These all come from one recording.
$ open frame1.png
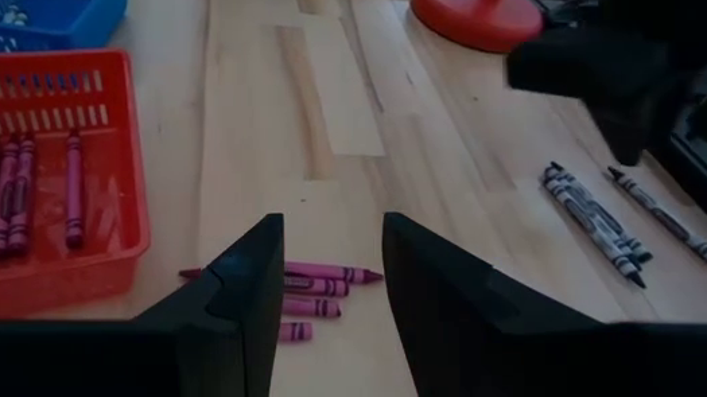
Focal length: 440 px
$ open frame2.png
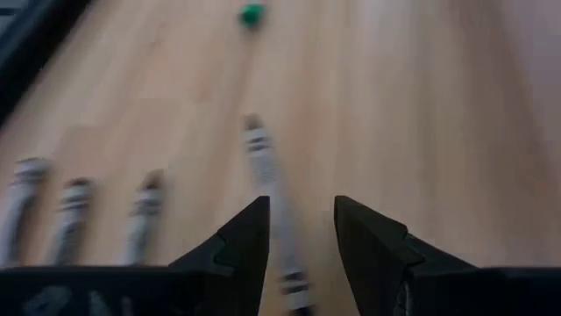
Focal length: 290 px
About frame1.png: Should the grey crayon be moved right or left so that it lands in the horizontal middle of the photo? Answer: left
